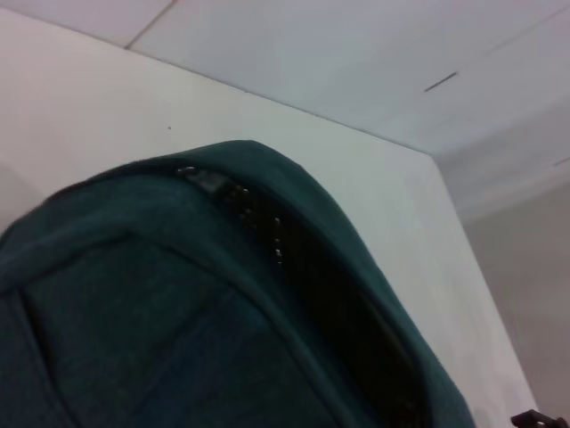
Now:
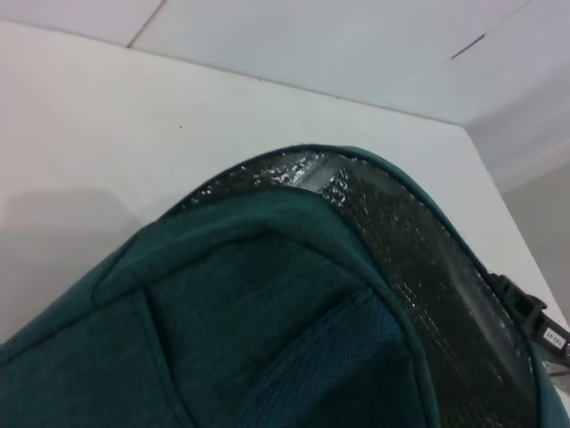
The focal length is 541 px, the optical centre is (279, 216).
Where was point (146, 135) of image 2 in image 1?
[135, 131]
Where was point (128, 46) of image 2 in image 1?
[126, 48]
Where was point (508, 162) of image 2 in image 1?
[471, 195]
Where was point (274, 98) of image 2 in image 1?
[258, 110]
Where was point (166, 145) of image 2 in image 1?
[153, 143]
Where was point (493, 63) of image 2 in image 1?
[464, 100]
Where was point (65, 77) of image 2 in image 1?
[64, 69]
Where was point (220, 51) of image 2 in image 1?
[212, 60]
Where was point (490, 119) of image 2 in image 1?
[458, 152]
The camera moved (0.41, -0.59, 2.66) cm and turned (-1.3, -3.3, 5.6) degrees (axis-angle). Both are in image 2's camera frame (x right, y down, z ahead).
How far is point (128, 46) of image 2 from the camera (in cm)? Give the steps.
Match in image 1: (126, 48)
Lens distortion: small
With the camera's turn undone = (126, 48) rotated by (1.3, 3.3, -5.6) degrees = (142, 51)
Shift in x = 142 - 128 = 14 px
Pixels from centre = 142 - 279 = -137 px
Depth = (focal length * move right - pixels from centre * move ahead) / shift = (541 * 0.41 - (-137) * 2.66) / 14 = (221.81 - (-364.42)) / 14 = 586.23 / 14 = 41.9 cm
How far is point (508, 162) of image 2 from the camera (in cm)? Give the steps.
Match in image 1: (471, 195)
Lens distortion: small
With the camera's turn undone = (471, 195) rotated by (1.3, 3.3, -5.6) degrees = (503, 161)
Shift in x = 503 - 508 = -5 px, too small to triangulate
Estimated depth: about 126.0 cm
